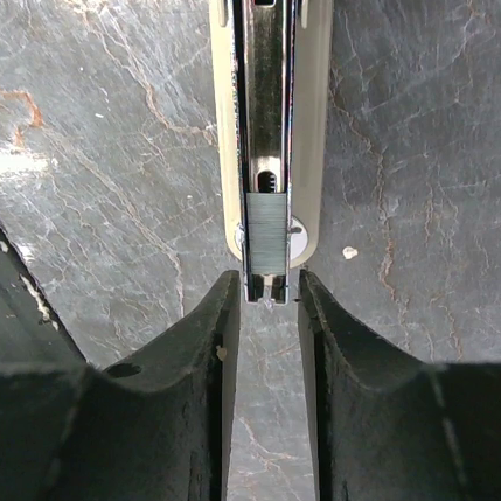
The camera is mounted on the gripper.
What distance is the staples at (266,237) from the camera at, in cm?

13.6 cm.

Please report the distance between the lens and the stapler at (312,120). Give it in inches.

5.4 in.

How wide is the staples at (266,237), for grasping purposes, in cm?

1.2 cm.

